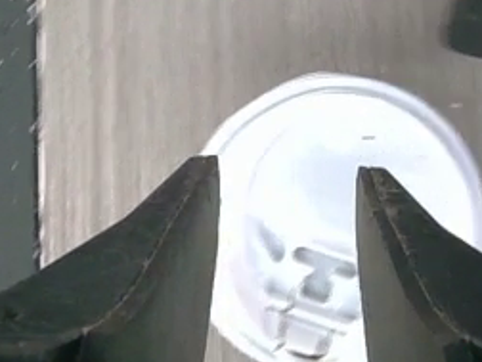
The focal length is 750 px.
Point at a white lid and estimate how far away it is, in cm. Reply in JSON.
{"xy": [291, 150], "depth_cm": 21.6}
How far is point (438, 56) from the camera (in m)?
0.32
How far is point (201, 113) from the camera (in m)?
0.31
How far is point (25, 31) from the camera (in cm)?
31.4
